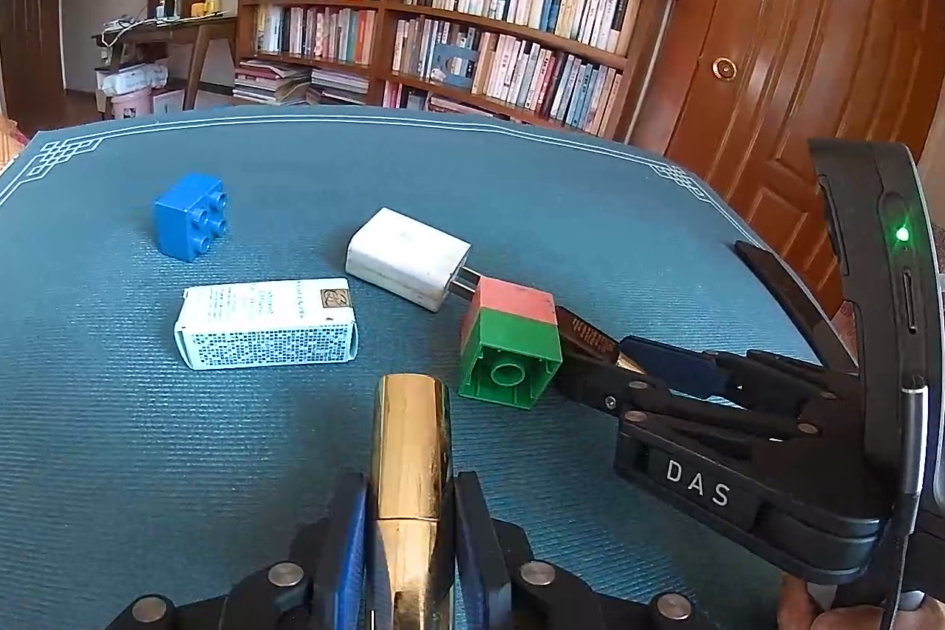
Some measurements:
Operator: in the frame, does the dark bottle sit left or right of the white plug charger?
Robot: right
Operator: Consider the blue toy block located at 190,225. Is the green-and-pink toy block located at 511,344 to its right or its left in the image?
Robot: right
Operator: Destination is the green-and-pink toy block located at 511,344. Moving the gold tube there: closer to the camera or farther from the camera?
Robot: farther
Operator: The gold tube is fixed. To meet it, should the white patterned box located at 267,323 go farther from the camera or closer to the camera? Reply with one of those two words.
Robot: closer
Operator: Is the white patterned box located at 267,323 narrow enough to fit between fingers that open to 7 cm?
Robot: yes
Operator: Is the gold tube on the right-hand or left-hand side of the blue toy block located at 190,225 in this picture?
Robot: right
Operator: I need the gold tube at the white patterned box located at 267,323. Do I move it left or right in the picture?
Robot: left
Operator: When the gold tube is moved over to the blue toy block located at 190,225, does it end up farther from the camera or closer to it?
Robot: farther
